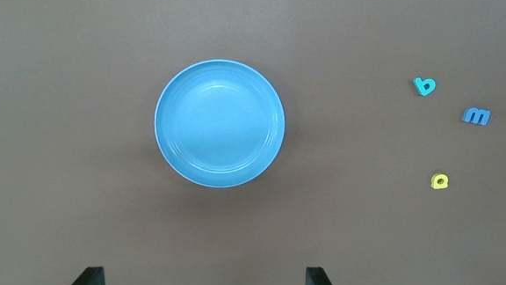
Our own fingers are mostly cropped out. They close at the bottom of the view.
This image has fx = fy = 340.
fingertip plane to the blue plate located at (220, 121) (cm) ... 37.8
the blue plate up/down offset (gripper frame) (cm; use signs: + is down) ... -6.6
